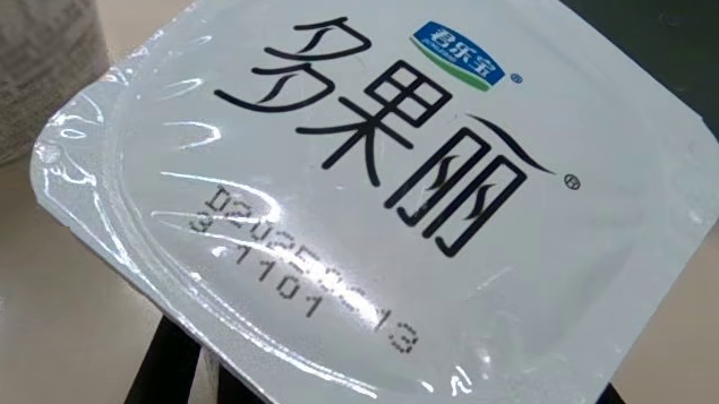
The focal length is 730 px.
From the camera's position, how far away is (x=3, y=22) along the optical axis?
13.7 cm

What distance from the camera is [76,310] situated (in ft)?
0.493

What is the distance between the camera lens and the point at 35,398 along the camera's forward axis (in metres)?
0.139

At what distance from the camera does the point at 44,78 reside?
15.3 cm

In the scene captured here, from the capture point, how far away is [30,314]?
149 millimetres

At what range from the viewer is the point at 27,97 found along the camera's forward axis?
6.01 inches

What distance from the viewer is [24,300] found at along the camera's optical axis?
150 millimetres

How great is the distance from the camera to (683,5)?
6.23 inches

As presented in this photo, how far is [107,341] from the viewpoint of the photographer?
0.147 metres

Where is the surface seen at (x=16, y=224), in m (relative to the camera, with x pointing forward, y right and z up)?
(0.160, -0.077, -0.005)

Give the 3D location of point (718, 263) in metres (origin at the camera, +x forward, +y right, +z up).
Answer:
(0.172, 0.080, -0.014)

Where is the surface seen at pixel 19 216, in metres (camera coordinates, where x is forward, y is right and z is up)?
(0.161, -0.077, -0.003)
